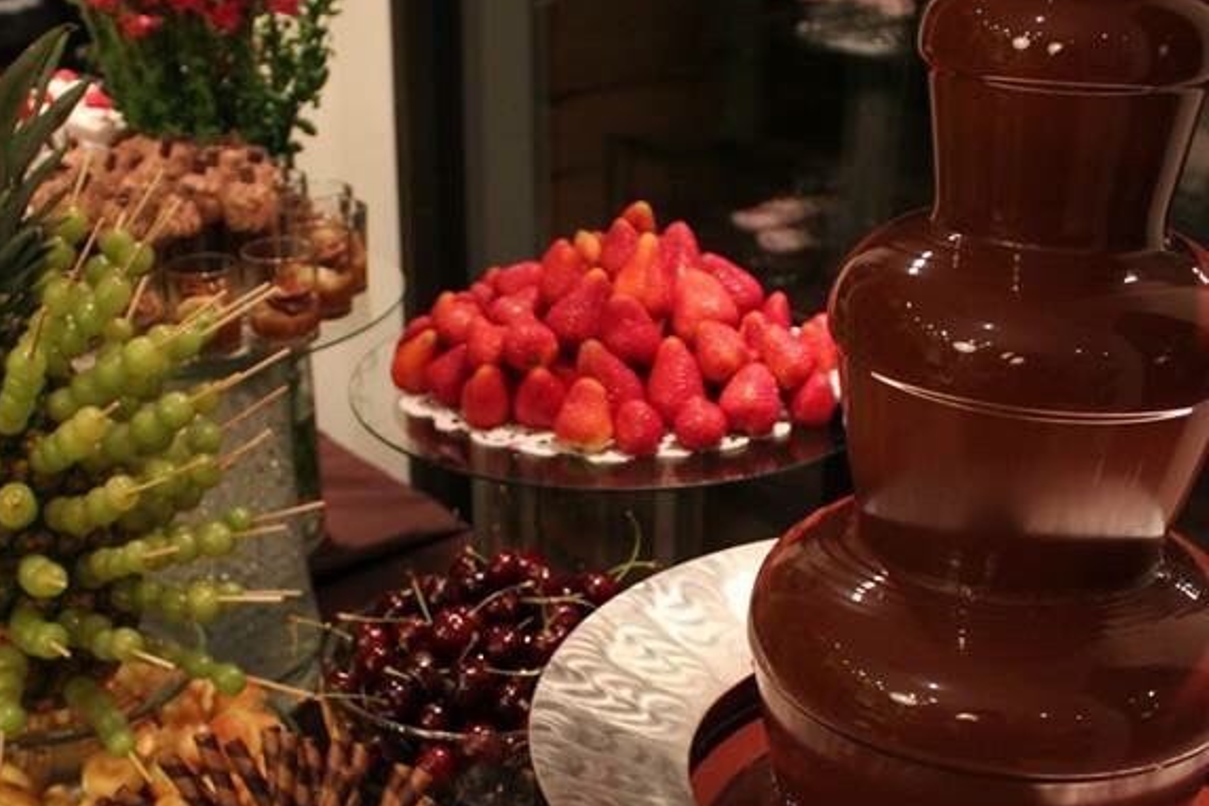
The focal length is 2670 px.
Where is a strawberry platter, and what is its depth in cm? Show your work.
Pixel: (612, 393)
Opposite edges: (351, 389), (836, 393)
Span in the image = sqrt((836 - 351)**2 + (393 - 389)**2) = 485 px
Physical span ~ 32.4 cm
Depth = focal length * physical span / span in the image = 2670 * 32.4 / 485 = 178.4 cm
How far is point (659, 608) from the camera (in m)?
1.24
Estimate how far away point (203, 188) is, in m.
1.67
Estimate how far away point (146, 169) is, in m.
1.66
